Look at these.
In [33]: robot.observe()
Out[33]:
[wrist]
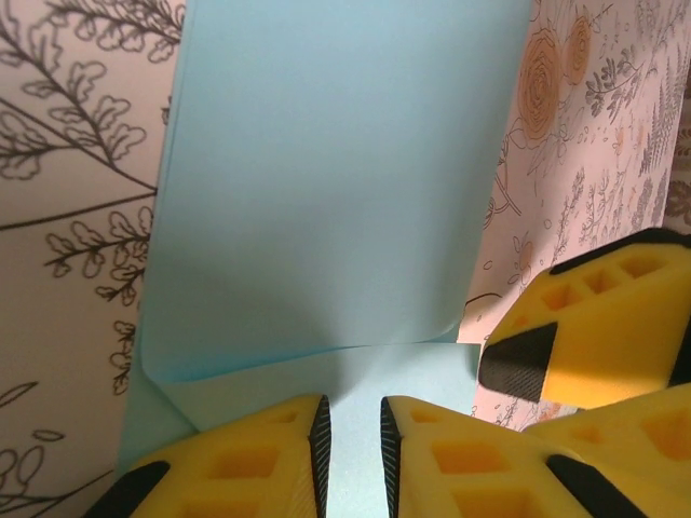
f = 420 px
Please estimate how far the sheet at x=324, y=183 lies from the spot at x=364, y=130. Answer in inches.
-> 0.6 in
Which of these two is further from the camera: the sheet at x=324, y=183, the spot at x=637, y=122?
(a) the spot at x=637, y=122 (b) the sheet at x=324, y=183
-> a
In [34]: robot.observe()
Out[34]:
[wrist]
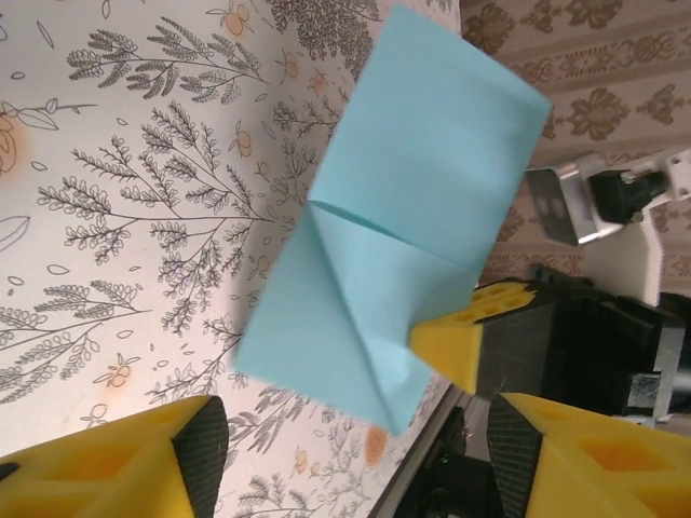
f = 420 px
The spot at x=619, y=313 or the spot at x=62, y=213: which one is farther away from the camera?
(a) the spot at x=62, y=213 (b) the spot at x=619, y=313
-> b
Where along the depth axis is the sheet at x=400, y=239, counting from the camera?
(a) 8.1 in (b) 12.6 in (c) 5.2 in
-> a
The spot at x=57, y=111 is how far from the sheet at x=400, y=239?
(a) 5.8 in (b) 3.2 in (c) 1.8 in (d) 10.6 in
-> a
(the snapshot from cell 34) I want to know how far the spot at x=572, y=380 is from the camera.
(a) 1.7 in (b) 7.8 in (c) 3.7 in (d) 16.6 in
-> b
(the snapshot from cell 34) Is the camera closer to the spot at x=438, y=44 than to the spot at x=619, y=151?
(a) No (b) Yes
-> b
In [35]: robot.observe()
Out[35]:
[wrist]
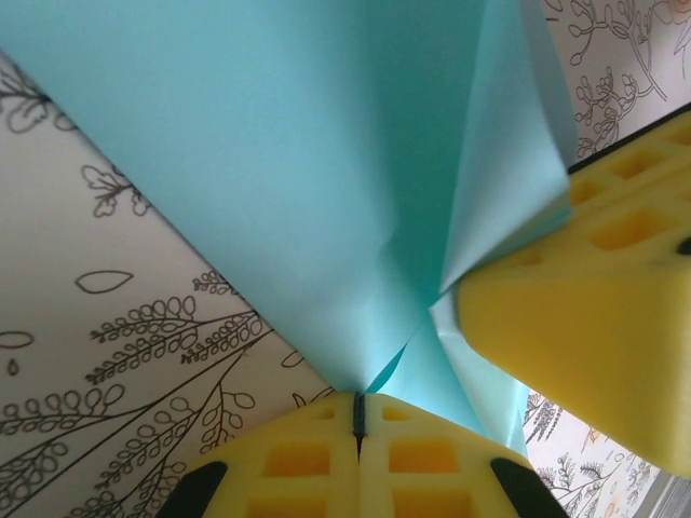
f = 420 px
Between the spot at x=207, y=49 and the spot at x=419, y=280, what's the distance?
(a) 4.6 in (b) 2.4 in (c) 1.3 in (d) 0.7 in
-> b
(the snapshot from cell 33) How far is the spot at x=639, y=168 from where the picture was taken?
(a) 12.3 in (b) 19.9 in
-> a
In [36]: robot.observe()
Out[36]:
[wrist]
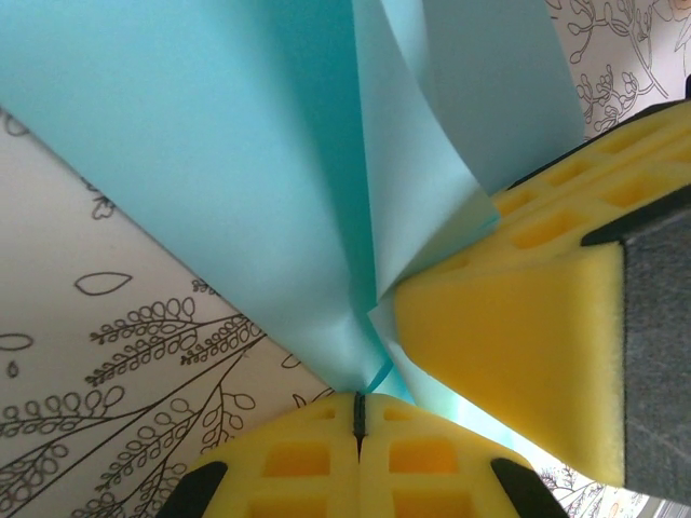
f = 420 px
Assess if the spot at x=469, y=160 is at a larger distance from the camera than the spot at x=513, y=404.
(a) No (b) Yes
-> b
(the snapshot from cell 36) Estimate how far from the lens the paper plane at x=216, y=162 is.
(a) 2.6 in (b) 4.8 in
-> a
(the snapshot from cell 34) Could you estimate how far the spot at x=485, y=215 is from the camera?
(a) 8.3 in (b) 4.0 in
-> a
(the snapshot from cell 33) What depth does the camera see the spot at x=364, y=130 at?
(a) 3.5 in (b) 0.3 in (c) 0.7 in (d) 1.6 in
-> a
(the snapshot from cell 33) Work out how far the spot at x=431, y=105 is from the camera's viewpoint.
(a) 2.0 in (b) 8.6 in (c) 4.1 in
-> c
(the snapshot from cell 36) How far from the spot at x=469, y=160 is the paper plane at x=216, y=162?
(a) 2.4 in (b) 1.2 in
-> a
